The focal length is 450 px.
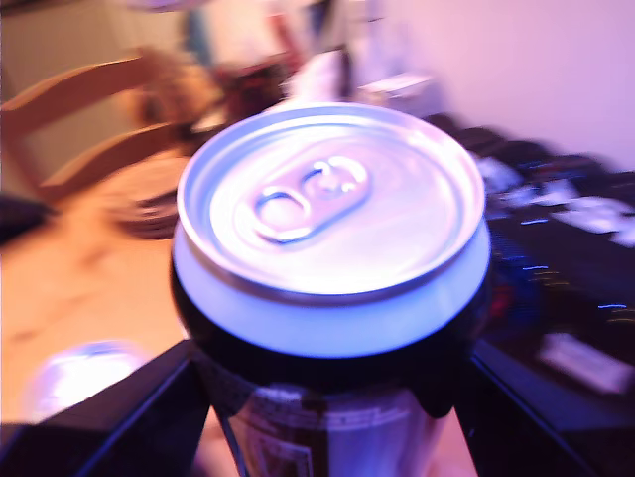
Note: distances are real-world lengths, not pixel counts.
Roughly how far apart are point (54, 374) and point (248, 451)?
49.1cm

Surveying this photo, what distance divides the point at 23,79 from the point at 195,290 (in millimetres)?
2013

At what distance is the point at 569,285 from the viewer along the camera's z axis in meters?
0.39

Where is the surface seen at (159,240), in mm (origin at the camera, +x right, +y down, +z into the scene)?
(-245, 0, 666)

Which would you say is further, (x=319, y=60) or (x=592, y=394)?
(x=319, y=60)

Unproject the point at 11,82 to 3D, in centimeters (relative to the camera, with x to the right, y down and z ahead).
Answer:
(-114.5, -57.8, 164.1)

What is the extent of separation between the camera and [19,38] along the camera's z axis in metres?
1.60

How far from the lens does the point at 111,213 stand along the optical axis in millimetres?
685

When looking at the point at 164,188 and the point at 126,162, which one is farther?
the point at 126,162

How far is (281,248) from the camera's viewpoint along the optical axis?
0.265 ft

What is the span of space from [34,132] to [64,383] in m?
0.47

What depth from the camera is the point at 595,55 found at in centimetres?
52.1

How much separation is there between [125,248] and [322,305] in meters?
0.65

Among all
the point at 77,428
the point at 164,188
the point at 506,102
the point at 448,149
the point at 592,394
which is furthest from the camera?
the point at 164,188

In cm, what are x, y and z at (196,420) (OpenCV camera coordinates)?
(-3.1, 4.4, 11.1)

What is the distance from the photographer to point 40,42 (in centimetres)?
165.1

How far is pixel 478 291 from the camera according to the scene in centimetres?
8.3

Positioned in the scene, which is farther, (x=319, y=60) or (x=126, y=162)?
(x=126, y=162)

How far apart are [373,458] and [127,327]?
515 mm

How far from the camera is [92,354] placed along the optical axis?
0.51 metres

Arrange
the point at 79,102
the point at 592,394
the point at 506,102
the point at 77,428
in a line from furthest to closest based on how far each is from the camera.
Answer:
the point at 79,102, the point at 506,102, the point at 592,394, the point at 77,428

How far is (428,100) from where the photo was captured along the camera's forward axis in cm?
69.1

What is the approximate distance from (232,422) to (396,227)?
5.3 cm
